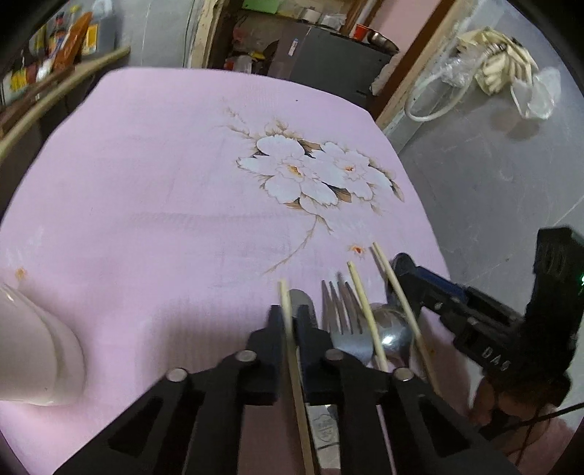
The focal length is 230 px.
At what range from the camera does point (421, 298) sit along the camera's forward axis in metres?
0.142

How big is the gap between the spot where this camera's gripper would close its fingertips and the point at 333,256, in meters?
0.055

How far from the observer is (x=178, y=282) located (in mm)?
118

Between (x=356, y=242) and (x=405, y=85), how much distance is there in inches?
31.81

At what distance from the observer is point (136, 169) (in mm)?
143

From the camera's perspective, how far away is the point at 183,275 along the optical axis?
12.1 cm

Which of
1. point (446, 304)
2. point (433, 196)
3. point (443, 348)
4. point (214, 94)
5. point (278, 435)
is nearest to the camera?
point (278, 435)

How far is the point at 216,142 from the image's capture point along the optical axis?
0.186 metres

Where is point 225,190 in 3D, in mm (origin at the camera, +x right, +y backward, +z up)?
(-48, -162, 49)

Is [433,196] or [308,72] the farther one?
[308,72]

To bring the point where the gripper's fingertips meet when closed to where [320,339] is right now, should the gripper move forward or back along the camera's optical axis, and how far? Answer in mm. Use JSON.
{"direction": "back", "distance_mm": 42}

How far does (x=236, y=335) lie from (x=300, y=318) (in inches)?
1.49

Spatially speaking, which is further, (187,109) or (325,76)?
(325,76)

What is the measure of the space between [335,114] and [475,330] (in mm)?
327

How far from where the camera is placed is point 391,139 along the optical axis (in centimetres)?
75.8

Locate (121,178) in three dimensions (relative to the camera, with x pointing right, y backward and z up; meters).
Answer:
(-0.133, -0.135, 0.061)

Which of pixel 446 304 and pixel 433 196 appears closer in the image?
pixel 446 304

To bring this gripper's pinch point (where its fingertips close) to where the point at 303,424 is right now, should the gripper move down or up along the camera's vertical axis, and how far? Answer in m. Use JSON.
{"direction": "down", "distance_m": 0.056}

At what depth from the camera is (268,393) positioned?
6.3 cm

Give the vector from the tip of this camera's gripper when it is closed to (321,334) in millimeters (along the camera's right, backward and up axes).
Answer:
(14, 38, 1)

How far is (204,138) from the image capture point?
183mm

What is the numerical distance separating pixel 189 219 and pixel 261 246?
52 millimetres

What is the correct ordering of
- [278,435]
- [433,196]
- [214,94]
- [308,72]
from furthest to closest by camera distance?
[308,72]
[433,196]
[214,94]
[278,435]

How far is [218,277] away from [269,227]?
0.051 meters

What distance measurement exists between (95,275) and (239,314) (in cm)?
9.6

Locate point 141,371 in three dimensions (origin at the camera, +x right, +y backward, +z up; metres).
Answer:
(-0.078, -0.088, -0.061)

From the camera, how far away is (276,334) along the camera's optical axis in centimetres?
9.3
